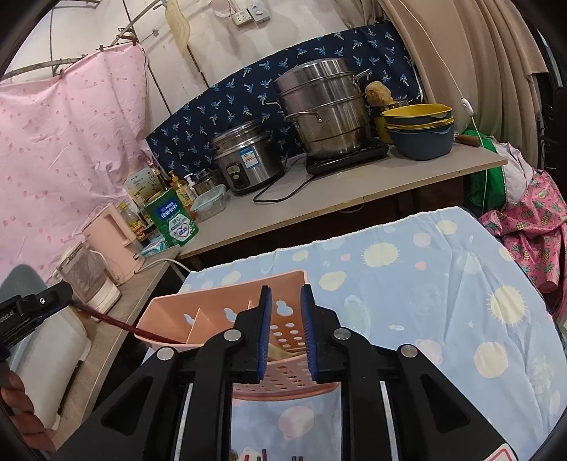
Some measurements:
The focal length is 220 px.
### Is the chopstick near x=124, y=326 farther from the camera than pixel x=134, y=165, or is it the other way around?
pixel x=134, y=165

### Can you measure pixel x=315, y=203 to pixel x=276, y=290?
approximately 392 mm

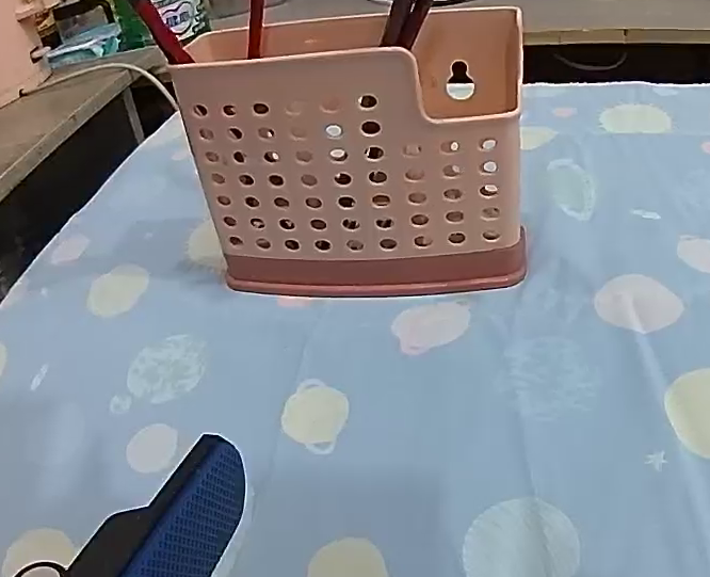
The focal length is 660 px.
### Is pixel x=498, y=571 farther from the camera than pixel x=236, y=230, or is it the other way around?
pixel x=236, y=230

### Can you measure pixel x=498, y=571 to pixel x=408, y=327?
approximately 148 mm

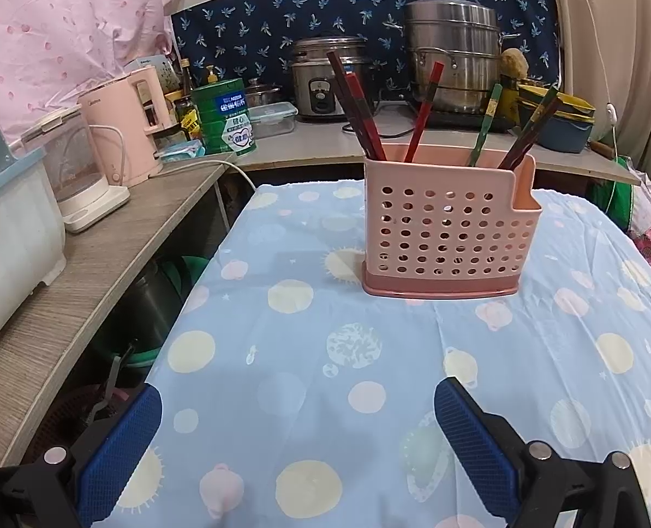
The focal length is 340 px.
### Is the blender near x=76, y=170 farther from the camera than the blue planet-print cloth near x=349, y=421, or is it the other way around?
the blender

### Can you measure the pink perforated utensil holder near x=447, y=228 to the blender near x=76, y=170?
approximately 762 mm

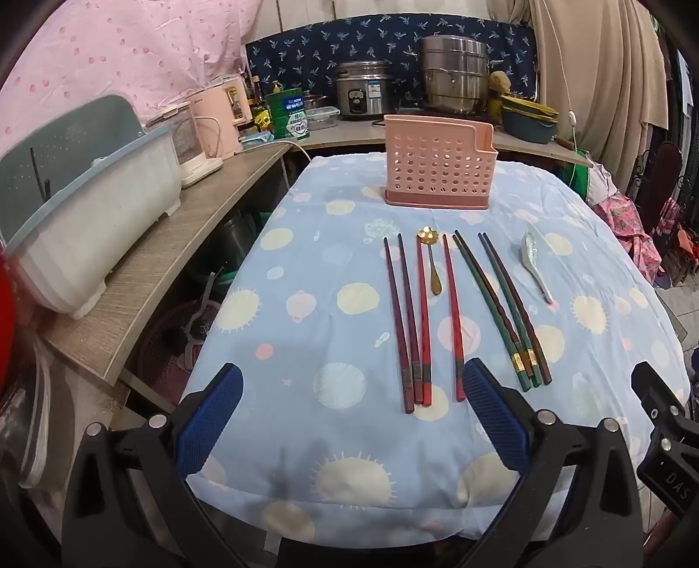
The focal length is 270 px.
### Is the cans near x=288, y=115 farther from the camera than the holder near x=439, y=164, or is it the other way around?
the cans

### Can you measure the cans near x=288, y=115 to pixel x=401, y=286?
approximately 726 mm

